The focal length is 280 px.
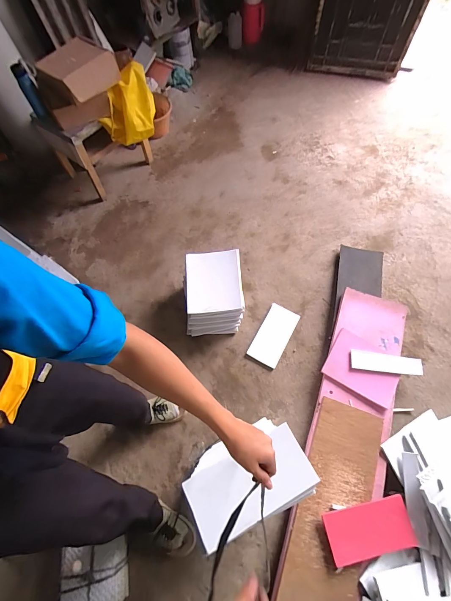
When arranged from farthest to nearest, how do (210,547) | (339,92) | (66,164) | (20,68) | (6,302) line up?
1. (339,92)
2. (66,164)
3. (20,68)
4. (210,547)
5. (6,302)

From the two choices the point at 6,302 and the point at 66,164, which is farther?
the point at 66,164

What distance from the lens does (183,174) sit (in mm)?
1593

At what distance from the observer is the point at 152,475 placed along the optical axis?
3.382ft

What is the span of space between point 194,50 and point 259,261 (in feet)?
5.82

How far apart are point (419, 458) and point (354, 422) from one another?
220 millimetres

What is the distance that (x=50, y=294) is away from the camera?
258 millimetres

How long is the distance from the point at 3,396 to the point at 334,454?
1.00 metres

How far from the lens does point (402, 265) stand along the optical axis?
135.5 cm

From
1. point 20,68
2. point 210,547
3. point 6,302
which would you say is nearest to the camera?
point 6,302

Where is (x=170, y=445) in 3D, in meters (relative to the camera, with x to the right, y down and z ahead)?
(-0.212, 0.557, 1.071)

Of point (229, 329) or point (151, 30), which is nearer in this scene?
point (229, 329)

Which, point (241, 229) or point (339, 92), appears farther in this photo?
point (339, 92)

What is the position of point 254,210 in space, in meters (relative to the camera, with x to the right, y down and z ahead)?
(0.153, -0.481, 1.492)

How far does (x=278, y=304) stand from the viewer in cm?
128.6

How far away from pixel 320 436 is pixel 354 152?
1.60 meters

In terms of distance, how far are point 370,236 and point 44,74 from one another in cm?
166.7

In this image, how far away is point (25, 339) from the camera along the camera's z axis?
0.24 m

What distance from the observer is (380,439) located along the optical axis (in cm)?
98.8

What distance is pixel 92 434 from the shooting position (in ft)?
3.44

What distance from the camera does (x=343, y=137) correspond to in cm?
178.2

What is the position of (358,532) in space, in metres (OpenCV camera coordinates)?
(0.414, 0.723, 0.867)

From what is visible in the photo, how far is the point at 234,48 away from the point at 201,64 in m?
0.26
